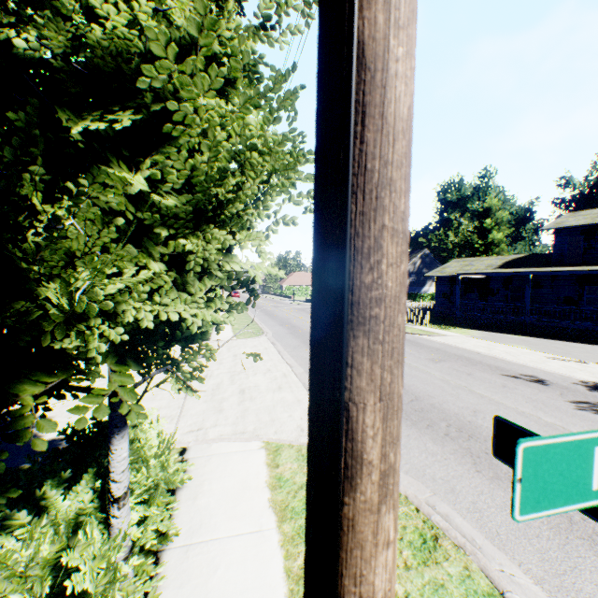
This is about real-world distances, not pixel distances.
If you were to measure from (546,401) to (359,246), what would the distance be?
10217mm

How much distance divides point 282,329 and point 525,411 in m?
14.6

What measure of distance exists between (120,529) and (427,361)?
11700 mm

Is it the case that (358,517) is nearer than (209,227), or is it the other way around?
(358,517)

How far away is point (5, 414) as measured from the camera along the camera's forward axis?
196 cm

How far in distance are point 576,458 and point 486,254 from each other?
158 ft

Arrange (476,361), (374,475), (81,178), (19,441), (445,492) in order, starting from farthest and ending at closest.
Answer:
(476,361) → (445,492) → (81,178) → (19,441) → (374,475)

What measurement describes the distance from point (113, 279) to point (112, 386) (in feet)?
2.35

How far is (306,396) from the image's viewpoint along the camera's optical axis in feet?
25.7

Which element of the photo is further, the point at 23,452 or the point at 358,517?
the point at 23,452

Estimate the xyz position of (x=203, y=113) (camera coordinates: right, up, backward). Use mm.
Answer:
(-488, 944, -1522)

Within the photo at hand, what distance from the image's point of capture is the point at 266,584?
2818mm

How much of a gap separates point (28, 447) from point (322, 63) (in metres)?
7.31

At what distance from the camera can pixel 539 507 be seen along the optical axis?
67 cm

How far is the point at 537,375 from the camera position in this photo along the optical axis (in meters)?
10.4

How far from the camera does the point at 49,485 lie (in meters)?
2.90

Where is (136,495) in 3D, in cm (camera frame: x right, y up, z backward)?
(-170, -206, -314)

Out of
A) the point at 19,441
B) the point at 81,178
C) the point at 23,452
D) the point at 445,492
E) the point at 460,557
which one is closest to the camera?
the point at 19,441

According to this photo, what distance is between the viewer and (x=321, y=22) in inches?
24.6

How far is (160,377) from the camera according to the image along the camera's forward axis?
922 cm

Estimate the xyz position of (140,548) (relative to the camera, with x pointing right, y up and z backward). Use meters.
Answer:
(-1.67, -2.64, -3.16)

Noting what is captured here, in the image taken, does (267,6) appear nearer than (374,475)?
No

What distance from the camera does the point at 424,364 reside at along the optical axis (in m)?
11.5
